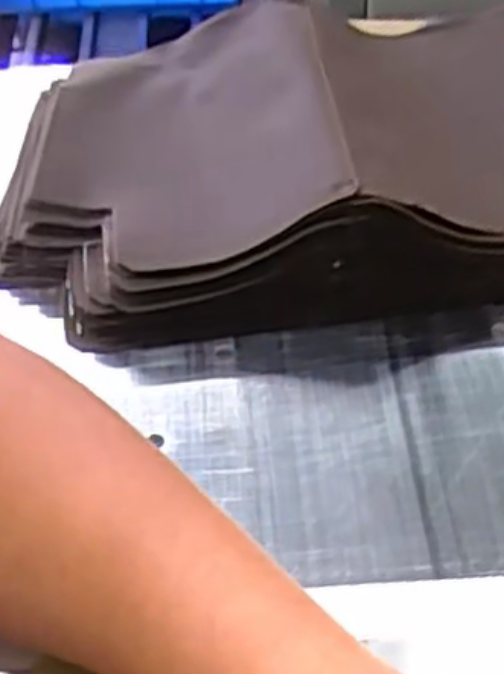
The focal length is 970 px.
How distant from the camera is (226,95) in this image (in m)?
0.48

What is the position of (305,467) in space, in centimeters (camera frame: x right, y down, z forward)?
(2.4, 5.9, 43.7)

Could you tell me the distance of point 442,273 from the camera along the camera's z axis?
1.378 feet

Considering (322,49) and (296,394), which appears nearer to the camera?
(296,394)

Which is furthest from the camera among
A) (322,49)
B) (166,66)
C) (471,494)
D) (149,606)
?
(166,66)

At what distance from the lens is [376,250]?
1.351 feet

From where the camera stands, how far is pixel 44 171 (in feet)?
1.44

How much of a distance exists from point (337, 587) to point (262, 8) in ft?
0.99

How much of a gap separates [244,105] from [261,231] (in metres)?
0.09

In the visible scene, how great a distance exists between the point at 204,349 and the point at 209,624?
0.18 meters

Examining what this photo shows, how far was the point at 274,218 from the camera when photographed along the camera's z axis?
40.9 cm

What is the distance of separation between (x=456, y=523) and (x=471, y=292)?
119mm

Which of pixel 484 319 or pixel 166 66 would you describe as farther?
pixel 166 66

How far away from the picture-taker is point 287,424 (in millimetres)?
422

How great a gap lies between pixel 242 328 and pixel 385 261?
6.7cm

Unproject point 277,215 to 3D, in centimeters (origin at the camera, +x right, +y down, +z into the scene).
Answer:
(1.1, -4.9, 40.7)

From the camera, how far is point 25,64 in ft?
7.47

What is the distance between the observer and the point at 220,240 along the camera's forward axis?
1.339 feet

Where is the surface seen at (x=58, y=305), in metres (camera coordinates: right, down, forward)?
(-0.087, -0.013, 0.447)

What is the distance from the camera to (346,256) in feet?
1.35

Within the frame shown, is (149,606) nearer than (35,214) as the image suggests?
Yes

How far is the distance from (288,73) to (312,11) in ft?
0.12

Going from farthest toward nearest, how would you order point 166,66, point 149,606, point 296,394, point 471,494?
point 166,66 → point 296,394 → point 471,494 → point 149,606
